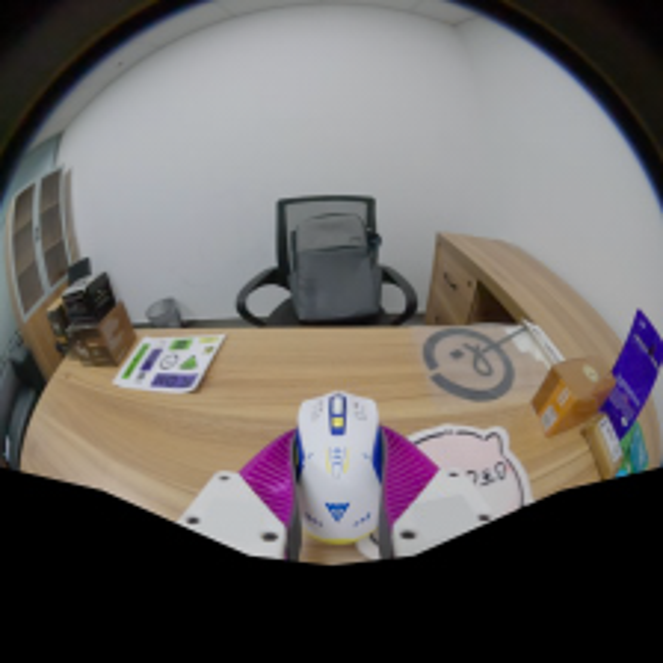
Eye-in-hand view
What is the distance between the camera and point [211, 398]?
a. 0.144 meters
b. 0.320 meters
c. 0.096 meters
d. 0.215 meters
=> b.
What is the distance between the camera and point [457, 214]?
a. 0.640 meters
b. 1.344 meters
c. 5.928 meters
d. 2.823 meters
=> b.
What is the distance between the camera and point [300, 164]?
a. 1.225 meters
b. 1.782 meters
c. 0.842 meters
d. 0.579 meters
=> a.
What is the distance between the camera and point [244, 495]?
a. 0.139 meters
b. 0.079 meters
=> b.
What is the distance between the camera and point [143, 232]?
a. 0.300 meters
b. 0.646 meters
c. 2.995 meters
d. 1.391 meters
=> d.
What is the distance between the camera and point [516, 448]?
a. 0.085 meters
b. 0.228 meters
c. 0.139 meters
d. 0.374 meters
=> b.
